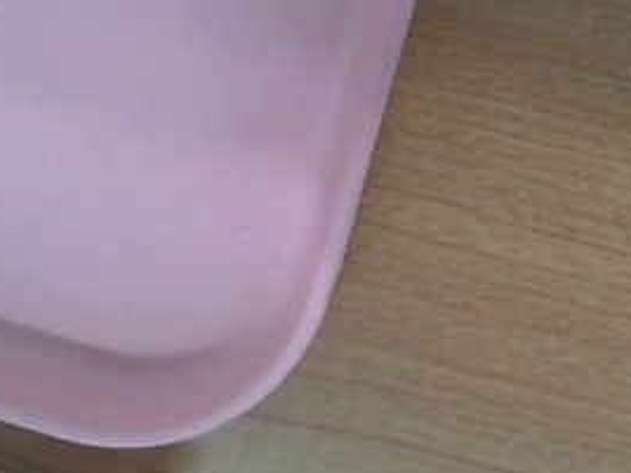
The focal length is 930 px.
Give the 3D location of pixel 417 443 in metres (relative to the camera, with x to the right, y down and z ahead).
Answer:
(0.018, 0.035, 0.161)

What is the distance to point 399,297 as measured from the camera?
157 millimetres

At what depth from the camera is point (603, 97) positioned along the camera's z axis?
0.494 feet

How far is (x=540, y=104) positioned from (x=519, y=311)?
0.114 ft

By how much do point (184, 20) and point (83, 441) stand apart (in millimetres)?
70

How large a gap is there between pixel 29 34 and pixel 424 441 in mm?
96

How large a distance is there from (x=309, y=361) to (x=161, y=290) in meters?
0.028

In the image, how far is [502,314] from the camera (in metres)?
0.157

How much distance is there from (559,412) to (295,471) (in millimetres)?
46

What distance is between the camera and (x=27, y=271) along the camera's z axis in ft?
0.516

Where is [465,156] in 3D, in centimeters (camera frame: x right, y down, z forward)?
(2.5, -1.3, 15.3)

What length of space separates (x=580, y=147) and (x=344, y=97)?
0.040m

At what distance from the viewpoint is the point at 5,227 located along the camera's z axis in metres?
0.156

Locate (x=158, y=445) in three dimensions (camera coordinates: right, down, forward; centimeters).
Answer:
(-2.7, 3.6, 16.3)

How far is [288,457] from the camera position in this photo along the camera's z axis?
16.2 cm

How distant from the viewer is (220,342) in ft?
0.515

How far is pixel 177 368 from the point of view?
0.157 meters

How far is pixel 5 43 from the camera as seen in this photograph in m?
0.152
